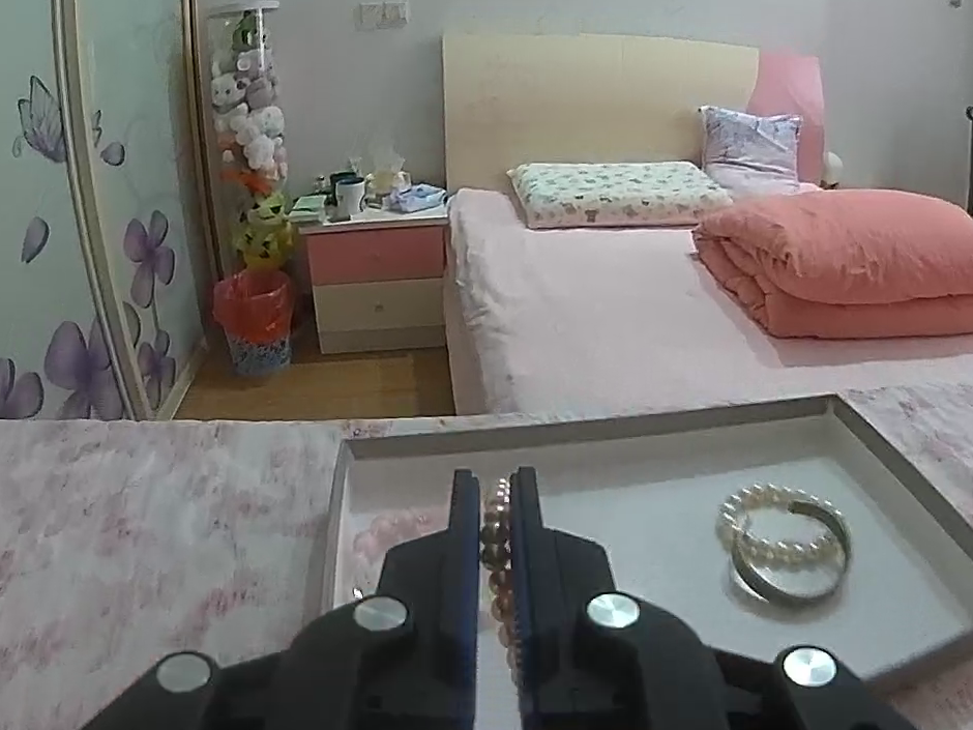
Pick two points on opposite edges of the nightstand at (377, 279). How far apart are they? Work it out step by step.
Actual size ≈ 45.9 cm
Edges: (372, 209), (382, 349)
Size in pixels = √((382 - 372)² + (349 - 209)²) = 140 px
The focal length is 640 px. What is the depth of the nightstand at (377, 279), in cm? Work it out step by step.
Depth = focal length · actual size / size in pixels = 640 · 45.9 / 140 = 209.8 cm
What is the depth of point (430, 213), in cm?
196.9
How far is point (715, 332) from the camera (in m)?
1.24
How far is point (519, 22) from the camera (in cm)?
202.3
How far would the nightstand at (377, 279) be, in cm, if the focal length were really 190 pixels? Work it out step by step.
Depth = focal length · actual size / size in pixels = 190 · 45.9 / 140 = 62.3 cm
